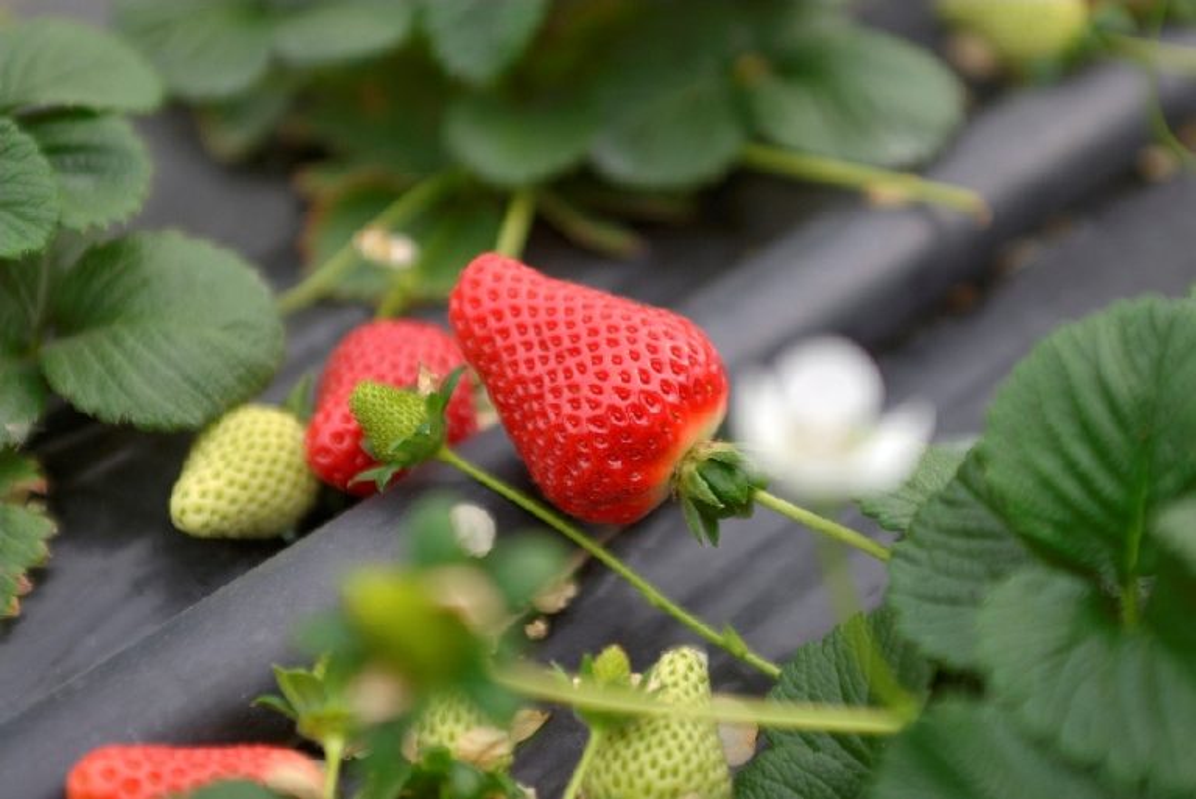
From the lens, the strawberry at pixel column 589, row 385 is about 13 inches away.
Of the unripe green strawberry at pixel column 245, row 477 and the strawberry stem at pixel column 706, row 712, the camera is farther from the unripe green strawberry.
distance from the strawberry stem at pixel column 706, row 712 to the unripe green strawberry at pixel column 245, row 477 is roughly 4 inches
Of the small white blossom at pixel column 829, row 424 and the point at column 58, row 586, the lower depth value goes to the small white blossom at pixel column 829, row 424.
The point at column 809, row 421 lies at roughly 12 inches from the camera.
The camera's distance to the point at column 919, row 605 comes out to 12 inches.
